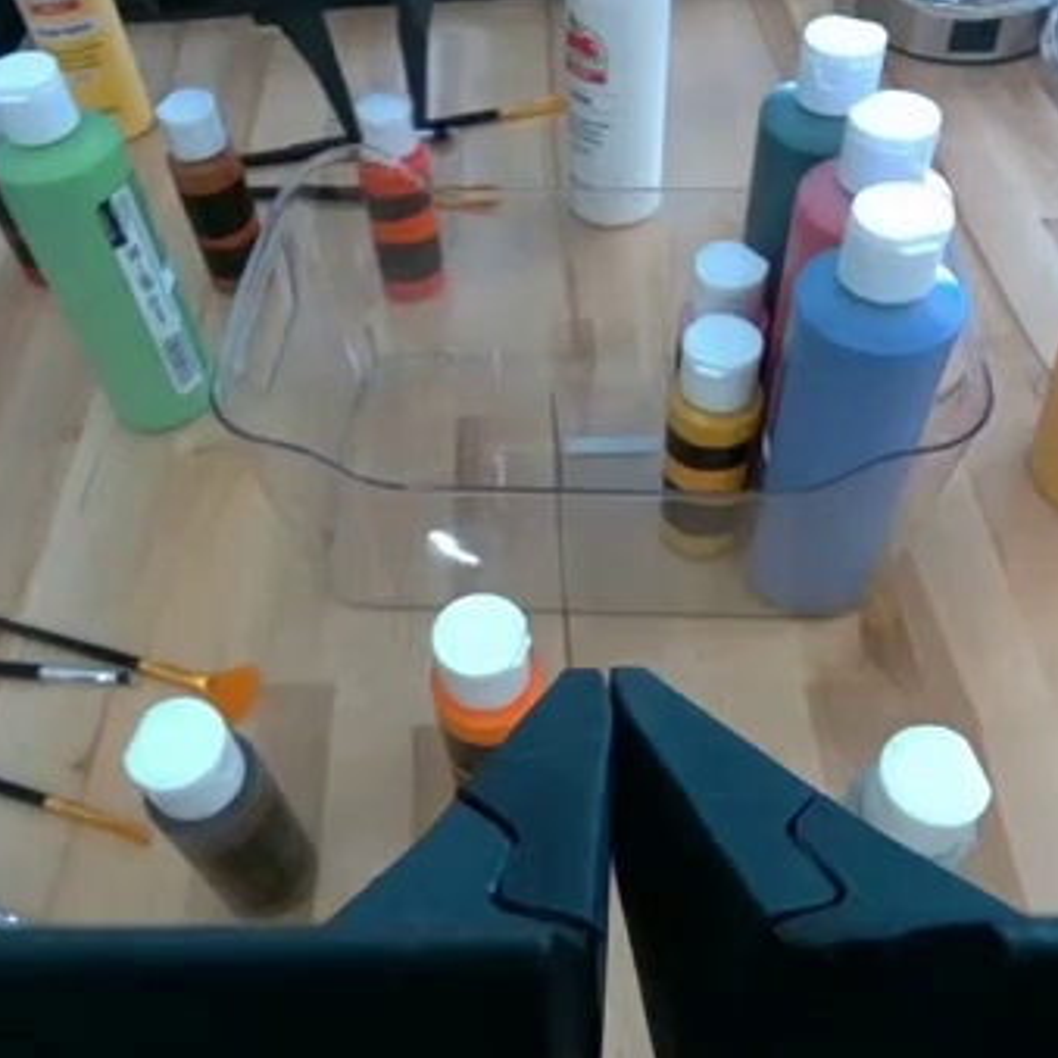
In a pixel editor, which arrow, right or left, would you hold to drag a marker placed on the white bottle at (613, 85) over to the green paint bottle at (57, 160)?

left

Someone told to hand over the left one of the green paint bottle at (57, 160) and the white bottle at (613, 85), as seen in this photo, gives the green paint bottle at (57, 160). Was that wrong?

no

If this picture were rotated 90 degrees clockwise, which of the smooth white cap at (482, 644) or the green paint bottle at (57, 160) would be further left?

the smooth white cap

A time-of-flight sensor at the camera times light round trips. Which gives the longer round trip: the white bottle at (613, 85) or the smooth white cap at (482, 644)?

the white bottle

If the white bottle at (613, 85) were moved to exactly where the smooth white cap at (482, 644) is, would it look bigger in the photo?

yes

